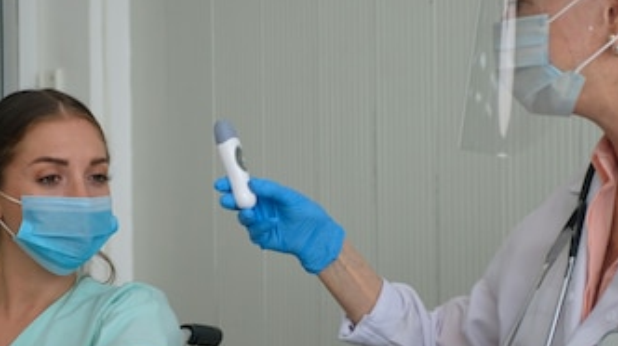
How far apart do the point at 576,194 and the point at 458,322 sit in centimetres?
28

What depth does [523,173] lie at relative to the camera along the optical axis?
221cm

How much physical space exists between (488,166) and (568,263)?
2.64 ft

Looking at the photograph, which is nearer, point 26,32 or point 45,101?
point 45,101

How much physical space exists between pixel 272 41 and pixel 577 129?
844mm

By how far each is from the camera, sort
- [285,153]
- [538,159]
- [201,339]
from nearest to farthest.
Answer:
[201,339]
[538,159]
[285,153]

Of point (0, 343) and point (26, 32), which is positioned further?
point (26, 32)

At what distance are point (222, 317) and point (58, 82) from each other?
798mm

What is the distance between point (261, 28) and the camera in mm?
2680

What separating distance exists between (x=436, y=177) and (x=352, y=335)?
29.8 inches

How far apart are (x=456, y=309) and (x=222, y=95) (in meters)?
1.20

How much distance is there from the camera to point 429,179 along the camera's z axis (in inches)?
92.8

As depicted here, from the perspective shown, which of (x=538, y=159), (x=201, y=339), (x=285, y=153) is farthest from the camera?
(x=285, y=153)

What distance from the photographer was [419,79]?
2.38m

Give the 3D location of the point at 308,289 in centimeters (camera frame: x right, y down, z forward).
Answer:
(0, 28, 258)

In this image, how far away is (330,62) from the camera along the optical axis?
8.35 feet

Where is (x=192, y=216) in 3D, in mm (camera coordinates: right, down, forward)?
(-307, 116, 2819)

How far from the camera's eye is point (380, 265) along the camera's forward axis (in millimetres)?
2412

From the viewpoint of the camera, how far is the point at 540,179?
85.9 inches

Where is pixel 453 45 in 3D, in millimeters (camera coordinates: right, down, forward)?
(310, -274, 2333)

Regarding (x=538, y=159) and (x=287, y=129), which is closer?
(x=538, y=159)

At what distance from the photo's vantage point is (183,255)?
112 inches

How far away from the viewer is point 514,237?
1.68 m
